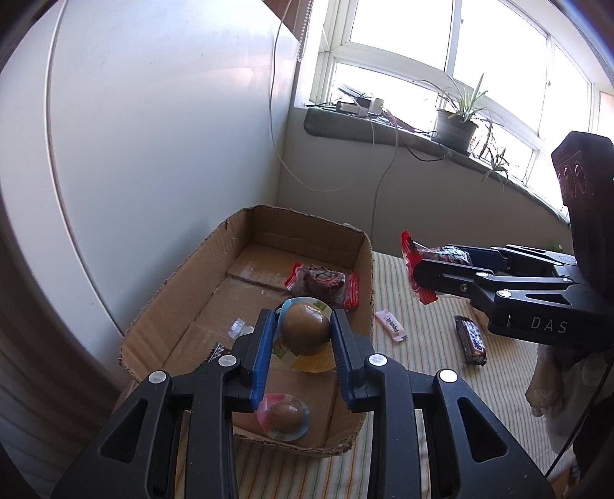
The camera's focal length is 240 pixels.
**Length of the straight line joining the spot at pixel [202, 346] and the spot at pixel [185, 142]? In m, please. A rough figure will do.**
0.20

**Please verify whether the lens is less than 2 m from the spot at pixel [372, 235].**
yes

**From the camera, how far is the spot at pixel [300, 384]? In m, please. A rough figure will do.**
0.18

